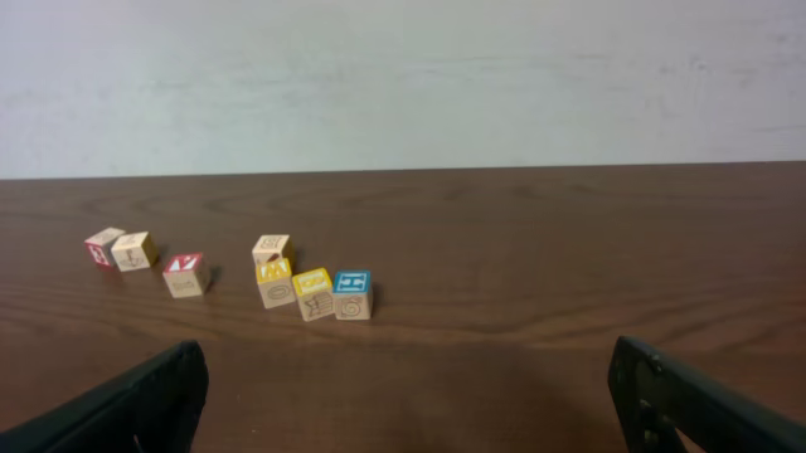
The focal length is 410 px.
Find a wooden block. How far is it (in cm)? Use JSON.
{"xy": [354, 282], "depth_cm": 34.1}
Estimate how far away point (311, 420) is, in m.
0.270
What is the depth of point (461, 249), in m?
0.425
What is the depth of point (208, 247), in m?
0.464
